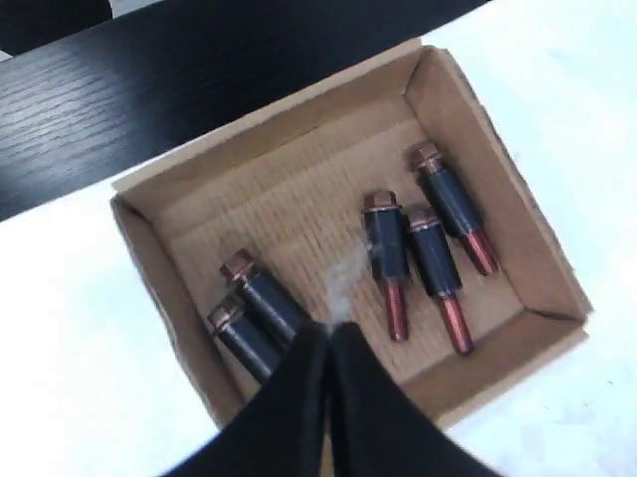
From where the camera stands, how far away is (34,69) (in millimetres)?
236

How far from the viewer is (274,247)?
0.786 feet

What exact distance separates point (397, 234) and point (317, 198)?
0.143ft

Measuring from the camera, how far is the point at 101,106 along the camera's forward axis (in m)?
0.239

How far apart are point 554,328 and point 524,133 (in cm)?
10.4

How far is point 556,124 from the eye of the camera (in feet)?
0.882

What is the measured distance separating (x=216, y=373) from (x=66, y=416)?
0.238 ft

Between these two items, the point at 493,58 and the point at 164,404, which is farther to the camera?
the point at 493,58

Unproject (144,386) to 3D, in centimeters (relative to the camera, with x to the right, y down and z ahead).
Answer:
(-8.0, 7.8, 22.7)

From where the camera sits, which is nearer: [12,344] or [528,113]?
[12,344]

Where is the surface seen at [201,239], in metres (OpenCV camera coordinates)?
(-0.056, 0.011, 0.235)

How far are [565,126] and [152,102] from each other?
0.217 meters

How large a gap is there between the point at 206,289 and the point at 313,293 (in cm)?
5.1

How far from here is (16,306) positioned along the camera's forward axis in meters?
0.223

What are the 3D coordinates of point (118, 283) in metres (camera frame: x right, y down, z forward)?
(-0.093, 0.031, 0.230)

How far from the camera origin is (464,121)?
226 millimetres

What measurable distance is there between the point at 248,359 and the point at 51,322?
91mm

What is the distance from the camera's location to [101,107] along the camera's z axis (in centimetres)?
23.9

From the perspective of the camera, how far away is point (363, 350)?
0.098 meters

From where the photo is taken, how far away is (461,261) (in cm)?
25.1

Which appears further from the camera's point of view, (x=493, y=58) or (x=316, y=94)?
(x=493, y=58)
